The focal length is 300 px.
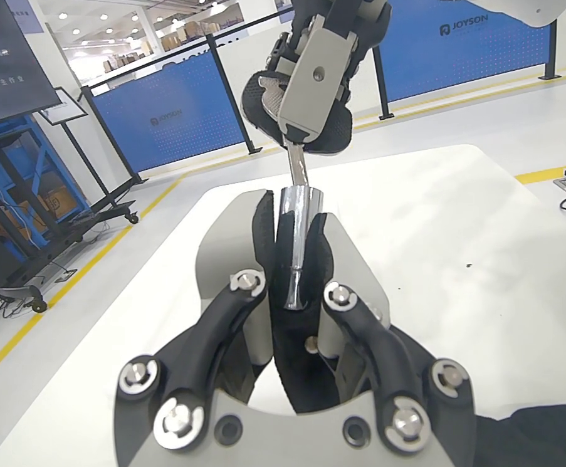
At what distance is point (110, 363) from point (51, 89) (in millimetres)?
2681

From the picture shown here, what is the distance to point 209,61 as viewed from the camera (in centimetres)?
279.0

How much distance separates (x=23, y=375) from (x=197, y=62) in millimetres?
2747

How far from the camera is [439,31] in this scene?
2.328 meters

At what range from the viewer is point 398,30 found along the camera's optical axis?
2.387m

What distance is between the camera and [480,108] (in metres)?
2.316

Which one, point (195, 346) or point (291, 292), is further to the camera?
point (291, 292)

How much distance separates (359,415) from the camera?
0.063m

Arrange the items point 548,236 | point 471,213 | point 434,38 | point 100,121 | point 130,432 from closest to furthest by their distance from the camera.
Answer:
point 130,432 < point 548,236 < point 471,213 < point 434,38 < point 100,121

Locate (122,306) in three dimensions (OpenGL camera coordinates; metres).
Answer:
(-0.225, -0.102, -0.429)

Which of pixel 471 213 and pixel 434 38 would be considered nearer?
pixel 471 213

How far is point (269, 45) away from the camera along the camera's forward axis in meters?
2.647

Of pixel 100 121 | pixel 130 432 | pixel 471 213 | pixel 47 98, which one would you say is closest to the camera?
pixel 130 432

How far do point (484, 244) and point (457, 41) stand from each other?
113.22 inches

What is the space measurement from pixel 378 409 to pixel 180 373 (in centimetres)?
4.4

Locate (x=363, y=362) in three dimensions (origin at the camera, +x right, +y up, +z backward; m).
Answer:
(0.021, -0.033, -0.076)

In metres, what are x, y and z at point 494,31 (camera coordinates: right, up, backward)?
(1.750, 1.671, -2.245)

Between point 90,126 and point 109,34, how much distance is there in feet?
6.524

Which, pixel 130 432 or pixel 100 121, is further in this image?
pixel 100 121

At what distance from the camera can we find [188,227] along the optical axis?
59.2 cm

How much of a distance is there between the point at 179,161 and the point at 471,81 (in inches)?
125.12

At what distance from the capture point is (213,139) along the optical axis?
3.246 m

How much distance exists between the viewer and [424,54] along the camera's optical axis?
245.7cm
